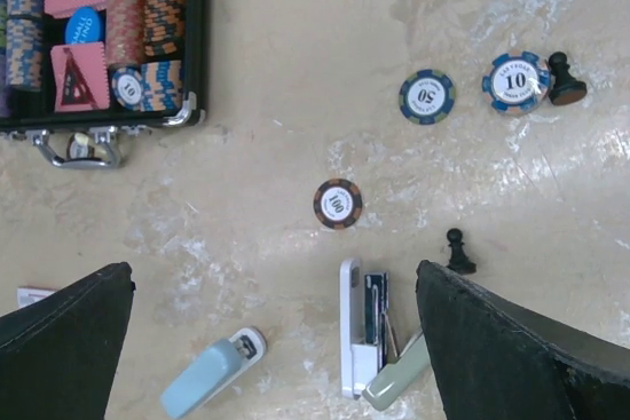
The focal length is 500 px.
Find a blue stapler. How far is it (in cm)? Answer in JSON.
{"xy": [234, 354], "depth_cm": 38.8}
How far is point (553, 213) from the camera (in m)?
0.324
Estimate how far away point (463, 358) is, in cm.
11.3
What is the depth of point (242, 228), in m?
0.437
